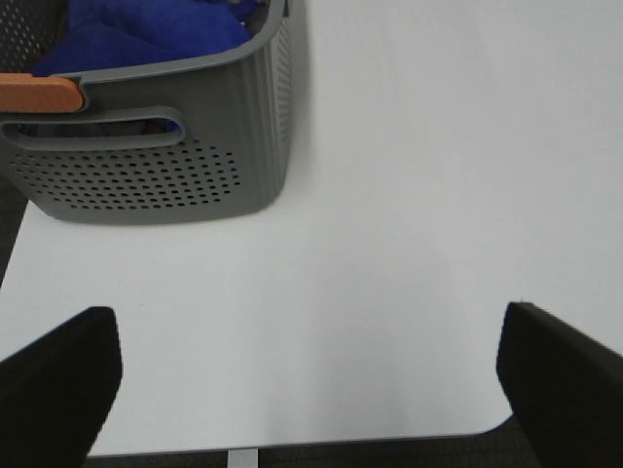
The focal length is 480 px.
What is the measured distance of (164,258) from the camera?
0.428m

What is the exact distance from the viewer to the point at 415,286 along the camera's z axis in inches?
15.99

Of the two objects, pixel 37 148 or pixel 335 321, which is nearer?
pixel 37 148

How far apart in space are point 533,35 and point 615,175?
0.682 ft

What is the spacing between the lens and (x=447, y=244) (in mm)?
426

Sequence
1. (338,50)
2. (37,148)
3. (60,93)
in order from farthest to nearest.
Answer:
(338,50)
(37,148)
(60,93)

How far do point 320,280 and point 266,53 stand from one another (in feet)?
0.640

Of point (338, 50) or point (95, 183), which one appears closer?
point (95, 183)

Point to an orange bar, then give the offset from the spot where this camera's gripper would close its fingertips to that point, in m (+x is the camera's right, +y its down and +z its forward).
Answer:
(40, 95), offset (-0.157, -0.100, 0.162)

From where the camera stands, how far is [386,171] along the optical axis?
0.471 m

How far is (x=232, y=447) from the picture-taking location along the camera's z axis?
0.348m

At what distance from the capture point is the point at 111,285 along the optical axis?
0.416 metres

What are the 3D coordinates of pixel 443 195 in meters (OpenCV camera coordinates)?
(0.126, -0.016, 0.454)

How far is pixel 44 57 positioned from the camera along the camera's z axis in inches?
17.54

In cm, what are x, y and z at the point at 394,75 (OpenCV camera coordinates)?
(9.6, -15.4, 54.3)

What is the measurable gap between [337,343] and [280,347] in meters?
0.045

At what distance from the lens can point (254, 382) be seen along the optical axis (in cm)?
37.0

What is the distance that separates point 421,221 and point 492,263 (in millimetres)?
70

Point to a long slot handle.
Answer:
[97, 132]
